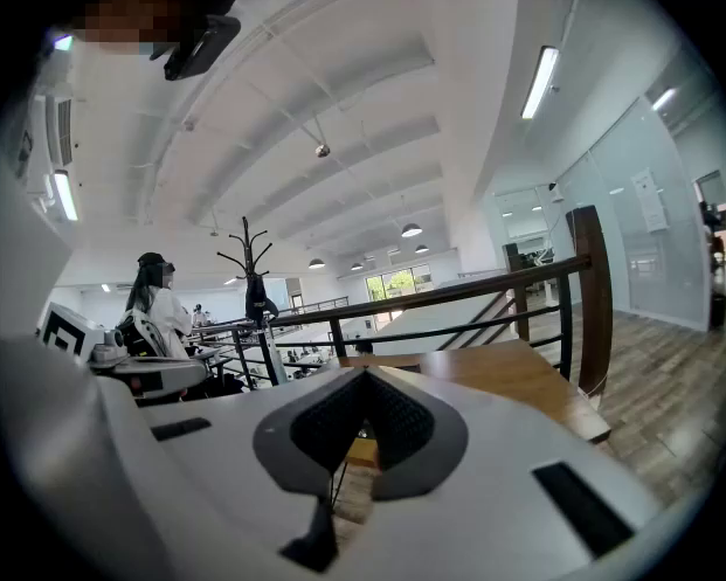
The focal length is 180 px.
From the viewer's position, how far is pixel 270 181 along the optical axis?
11.348 feet

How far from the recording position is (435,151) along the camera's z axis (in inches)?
128.83

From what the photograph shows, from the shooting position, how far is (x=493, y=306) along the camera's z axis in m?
2.085

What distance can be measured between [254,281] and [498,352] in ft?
4.492

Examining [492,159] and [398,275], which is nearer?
[492,159]

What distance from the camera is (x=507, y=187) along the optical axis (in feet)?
8.676

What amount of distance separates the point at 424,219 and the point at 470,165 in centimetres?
472.6

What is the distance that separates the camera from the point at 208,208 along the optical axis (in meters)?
3.369

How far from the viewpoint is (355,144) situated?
9.694 ft

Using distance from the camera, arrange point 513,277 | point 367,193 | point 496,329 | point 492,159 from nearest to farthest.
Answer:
point 513,277, point 492,159, point 496,329, point 367,193

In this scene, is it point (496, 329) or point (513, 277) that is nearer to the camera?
point (513, 277)

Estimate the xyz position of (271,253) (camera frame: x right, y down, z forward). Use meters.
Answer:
(-3.225, -1.307, 5.773)

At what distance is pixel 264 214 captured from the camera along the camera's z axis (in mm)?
4521

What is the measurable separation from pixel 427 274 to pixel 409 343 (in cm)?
437.5

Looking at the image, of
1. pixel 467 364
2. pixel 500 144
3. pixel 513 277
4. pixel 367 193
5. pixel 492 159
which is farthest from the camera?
pixel 367 193

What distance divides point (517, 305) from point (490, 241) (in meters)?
1.601

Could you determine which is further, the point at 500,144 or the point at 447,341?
the point at 447,341

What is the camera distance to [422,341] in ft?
8.396

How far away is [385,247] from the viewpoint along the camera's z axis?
22.753 feet

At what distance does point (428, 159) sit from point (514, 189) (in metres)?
2.113

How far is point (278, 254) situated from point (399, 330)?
17.102 ft

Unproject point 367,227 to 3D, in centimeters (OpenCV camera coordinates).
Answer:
(17.1, -232.8, 627.8)

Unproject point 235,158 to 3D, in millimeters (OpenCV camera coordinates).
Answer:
(-2434, -2490, 2430)
